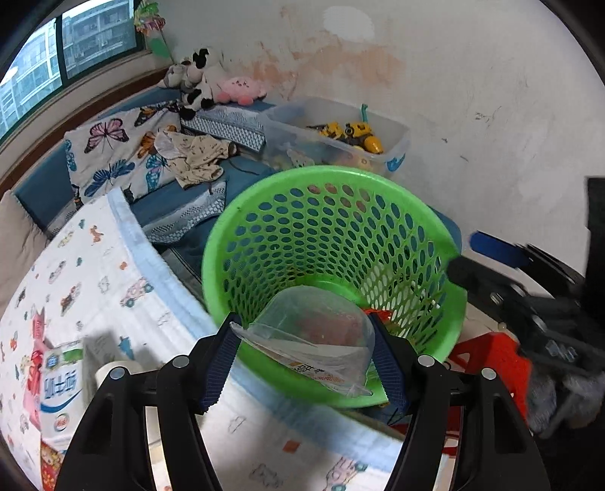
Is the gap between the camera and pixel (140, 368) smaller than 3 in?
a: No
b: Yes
a
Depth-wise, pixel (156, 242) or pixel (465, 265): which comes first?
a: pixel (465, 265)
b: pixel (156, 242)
a
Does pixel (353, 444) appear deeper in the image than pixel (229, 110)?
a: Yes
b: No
b
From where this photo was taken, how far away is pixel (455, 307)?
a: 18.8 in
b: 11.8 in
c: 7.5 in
c
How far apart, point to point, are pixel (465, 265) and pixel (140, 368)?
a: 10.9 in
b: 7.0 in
a
